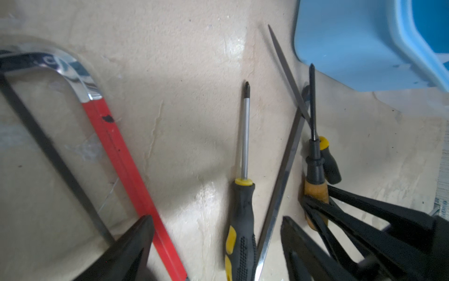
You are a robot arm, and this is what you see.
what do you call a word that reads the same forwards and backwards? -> A word that reads the same both ways is called a palindrome.
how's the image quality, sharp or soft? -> A bit soft and grainy
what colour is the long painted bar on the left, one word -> Red
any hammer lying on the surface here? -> No, no hammer visible
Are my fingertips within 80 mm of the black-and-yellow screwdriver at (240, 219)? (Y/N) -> Y.
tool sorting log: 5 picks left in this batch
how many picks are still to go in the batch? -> 5 picks
